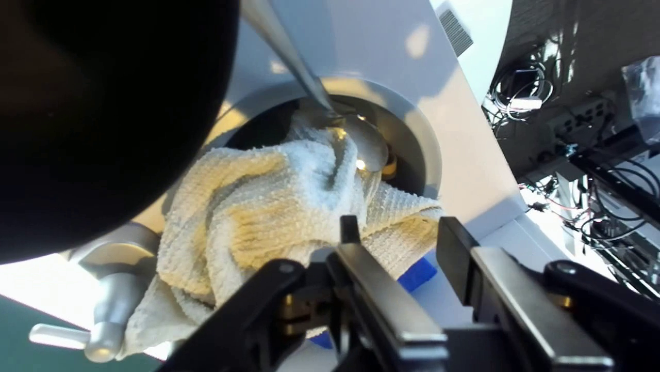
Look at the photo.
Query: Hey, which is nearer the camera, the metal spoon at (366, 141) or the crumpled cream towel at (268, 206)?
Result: It's the crumpled cream towel.
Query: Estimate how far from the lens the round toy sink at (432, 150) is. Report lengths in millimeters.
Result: I'd say 243 mm.
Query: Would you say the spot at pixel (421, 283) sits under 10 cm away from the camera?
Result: Nope.
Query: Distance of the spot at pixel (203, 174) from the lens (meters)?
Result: The spot at pixel (203, 174) sits about 0.202 m away.
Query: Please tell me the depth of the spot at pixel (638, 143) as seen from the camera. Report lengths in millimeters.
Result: Around 1714 mm.
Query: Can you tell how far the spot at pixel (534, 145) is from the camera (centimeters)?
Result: 190.3 cm, roughly.
